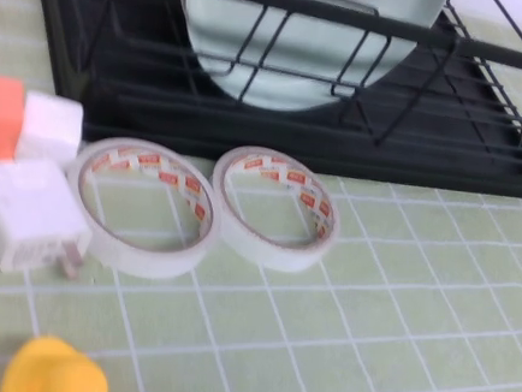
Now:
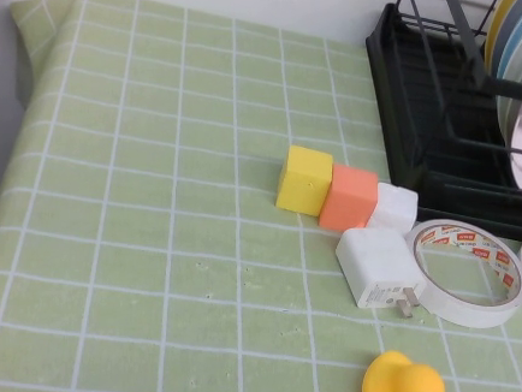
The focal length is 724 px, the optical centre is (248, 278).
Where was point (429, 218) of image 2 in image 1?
[102, 137]
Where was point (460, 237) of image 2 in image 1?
[142, 160]
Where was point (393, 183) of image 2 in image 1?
[56, 89]
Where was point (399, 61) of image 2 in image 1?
out of view
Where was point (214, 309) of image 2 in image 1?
out of view
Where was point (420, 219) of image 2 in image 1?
[89, 140]
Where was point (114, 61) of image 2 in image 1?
out of view
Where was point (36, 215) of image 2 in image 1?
out of view
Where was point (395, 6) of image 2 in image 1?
out of view
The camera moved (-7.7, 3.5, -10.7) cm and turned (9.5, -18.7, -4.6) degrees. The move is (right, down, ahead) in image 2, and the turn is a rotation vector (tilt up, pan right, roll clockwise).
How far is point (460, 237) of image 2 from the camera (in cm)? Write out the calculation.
In image 1: (142, 160)
Lens distortion: small
With the camera's turn undone = (142, 160) rotated by (-9.5, 18.7, 4.6) degrees = (386, 283)
Disparity in x = 386 - 460 = -74 px
Pixels from centre = 386 - 248 = 138 px
Depth = (focal length * move right - pixels from centre * move ahead) / disparity = (724 * (-7.7) - 138 * (-10.7)) / (-74) = (-5574.8 - (-1476.6)) / (-74) = -4098.2 / (-74) = 55.4 cm
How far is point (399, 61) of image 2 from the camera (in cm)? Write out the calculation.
In image 1: out of view, so can't triangulate
Depth ~ 67.8 cm
